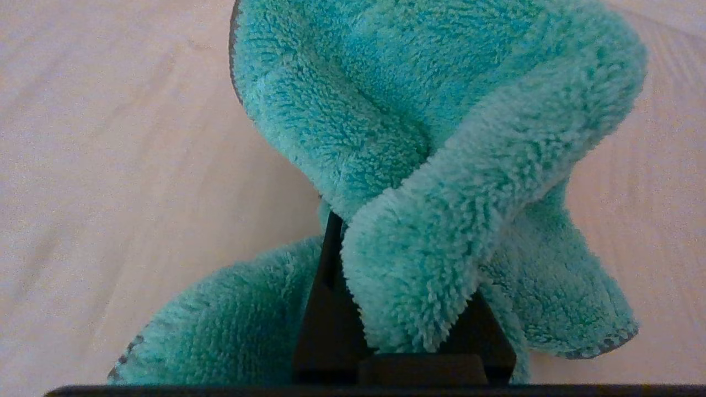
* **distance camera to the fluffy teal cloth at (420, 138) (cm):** 10
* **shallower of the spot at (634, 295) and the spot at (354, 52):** spot at (354, 52)
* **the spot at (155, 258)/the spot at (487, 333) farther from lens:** spot at (155, 258)
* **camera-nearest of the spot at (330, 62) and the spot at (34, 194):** spot at (330, 62)
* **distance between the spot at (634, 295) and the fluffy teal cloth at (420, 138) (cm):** 13
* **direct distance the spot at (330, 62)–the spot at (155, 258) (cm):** 9
